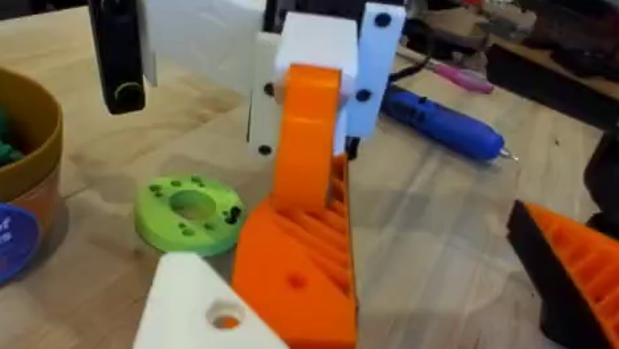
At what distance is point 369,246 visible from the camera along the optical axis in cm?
44.4

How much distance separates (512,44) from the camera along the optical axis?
6.443ft

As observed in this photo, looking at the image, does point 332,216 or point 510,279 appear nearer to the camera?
point 332,216

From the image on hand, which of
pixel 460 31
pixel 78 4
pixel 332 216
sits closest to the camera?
pixel 332 216

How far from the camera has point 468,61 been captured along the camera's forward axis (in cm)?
161.7

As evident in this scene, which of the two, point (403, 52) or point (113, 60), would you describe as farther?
point (403, 52)

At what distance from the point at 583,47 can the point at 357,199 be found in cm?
180.1

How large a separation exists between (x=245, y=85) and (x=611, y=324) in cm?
22.8

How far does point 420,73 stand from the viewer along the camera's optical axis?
0.877 meters

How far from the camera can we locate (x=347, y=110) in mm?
278

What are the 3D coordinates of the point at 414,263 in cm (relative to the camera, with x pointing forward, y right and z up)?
(44.1, 9.5, -8.1)

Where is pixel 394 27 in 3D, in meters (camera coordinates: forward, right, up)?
(0.249, 0.042, 0.073)

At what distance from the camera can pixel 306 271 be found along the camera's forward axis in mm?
148

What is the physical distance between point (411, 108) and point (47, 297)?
49.5cm

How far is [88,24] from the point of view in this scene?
66.7 centimetres

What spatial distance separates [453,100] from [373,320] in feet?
1.751

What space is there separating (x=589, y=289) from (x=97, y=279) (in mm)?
301

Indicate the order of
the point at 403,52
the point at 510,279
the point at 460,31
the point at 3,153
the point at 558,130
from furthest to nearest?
1. the point at 460,31
2. the point at 403,52
3. the point at 558,130
4. the point at 510,279
5. the point at 3,153

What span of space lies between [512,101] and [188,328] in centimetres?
89.1

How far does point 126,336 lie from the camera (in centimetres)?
30.0

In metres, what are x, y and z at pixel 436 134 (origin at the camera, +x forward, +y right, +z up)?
(0.645, 0.166, 0.051)

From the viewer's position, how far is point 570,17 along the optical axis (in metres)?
2.022

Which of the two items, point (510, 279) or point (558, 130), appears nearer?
point (510, 279)
